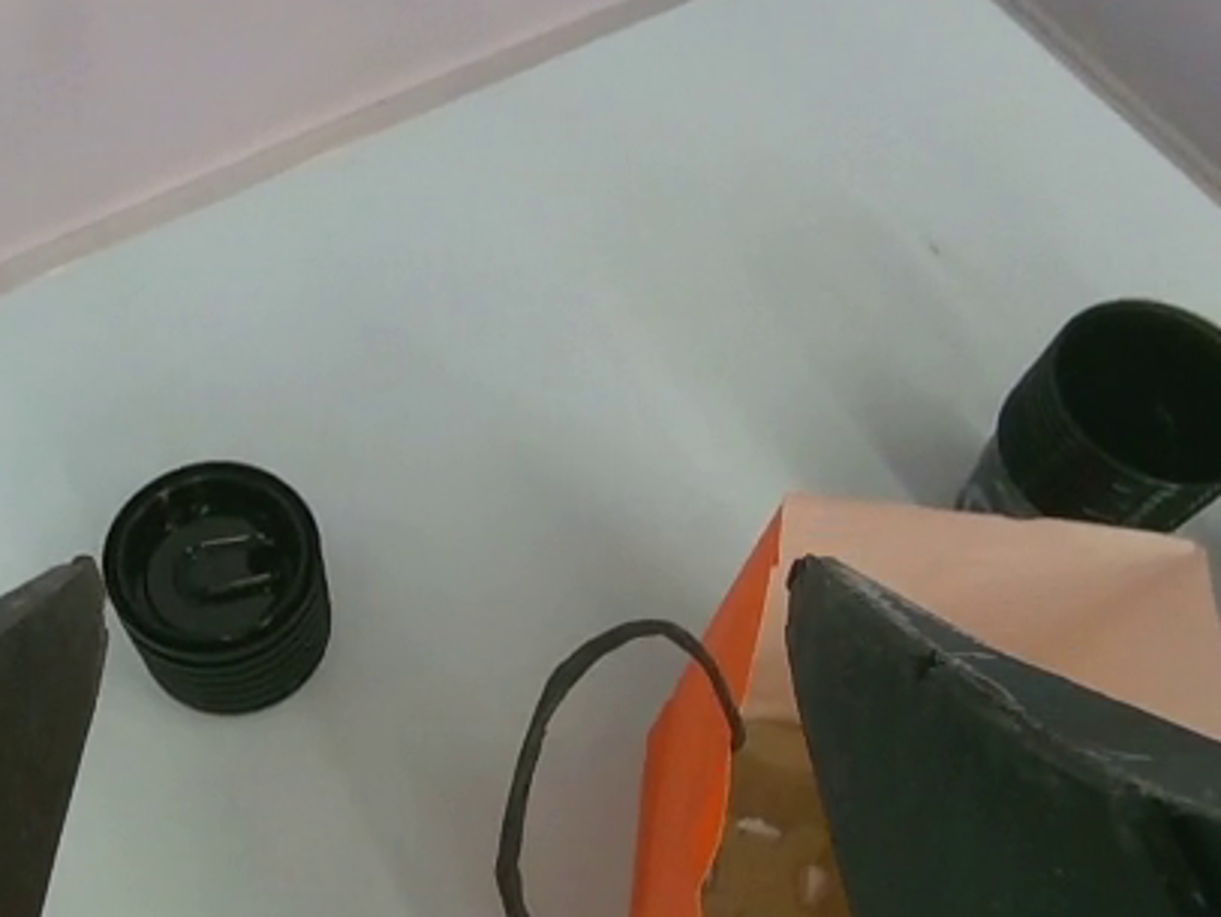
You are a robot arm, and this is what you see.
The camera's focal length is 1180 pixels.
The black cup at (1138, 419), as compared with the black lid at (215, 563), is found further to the right in the image.
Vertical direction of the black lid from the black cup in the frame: down
